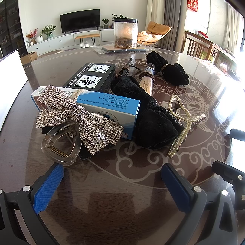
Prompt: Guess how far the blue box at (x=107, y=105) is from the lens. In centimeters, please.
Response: 10.5 cm

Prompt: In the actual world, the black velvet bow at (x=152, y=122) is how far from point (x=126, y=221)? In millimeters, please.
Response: 97 mm

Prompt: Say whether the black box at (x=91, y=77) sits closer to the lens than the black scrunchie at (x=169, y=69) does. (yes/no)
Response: Yes

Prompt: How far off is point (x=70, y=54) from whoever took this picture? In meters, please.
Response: 0.345 m

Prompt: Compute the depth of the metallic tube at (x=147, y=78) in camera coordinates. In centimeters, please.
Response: 19.7 cm

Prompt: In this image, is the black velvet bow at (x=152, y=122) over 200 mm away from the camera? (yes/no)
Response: No

